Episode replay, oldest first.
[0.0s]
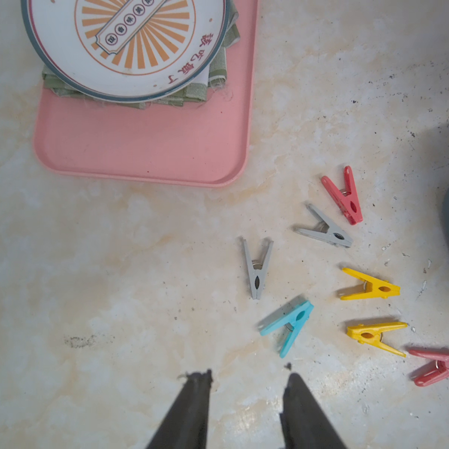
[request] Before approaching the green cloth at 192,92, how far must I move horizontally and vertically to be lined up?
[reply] 4.5 cm to the left and 9.5 cm up to line up with the green cloth at 192,92.
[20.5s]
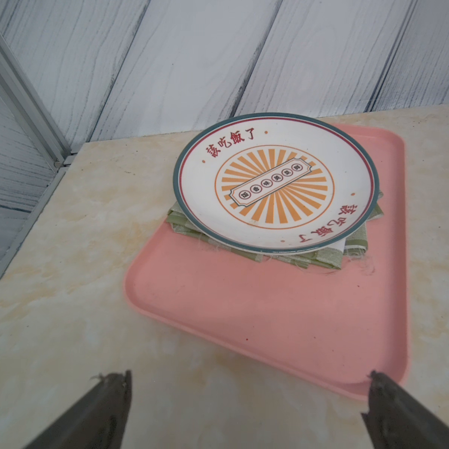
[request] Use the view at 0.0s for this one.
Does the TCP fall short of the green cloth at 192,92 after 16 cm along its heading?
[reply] Yes.
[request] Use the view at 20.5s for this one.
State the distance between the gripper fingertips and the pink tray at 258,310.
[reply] 10.2 cm, roughly.
